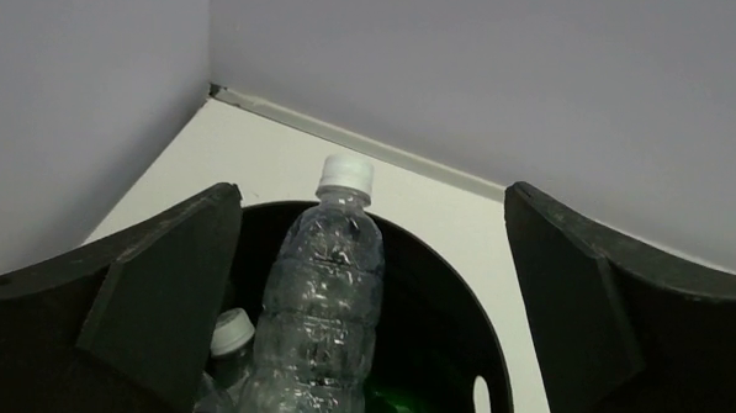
* **the bin at (x=490, y=360) distance from fingertips:** 0.161 m.
